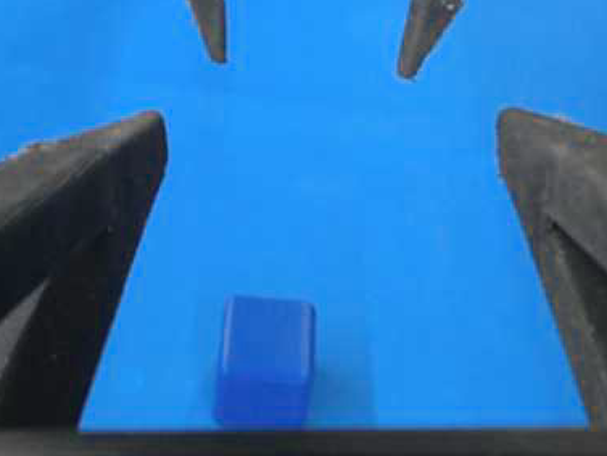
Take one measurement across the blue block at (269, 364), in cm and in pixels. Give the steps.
Real size ≈ 3.8 cm
Endpoints: (218, 360), (314, 368)
Apparent size = sqrt((314 - 218)^2 + (368 - 360)^2) = 96 px
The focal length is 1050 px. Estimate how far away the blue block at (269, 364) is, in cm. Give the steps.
Depth = focal length * real size / apparent size = 1050 * 3.8 / 96 = 41.6 cm
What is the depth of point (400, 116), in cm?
61.5
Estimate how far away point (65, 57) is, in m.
0.605
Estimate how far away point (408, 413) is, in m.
0.456
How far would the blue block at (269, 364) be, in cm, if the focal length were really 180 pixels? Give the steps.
Depth = focal length * real size / apparent size = 180 * 3.8 / 96 = 7.1 cm
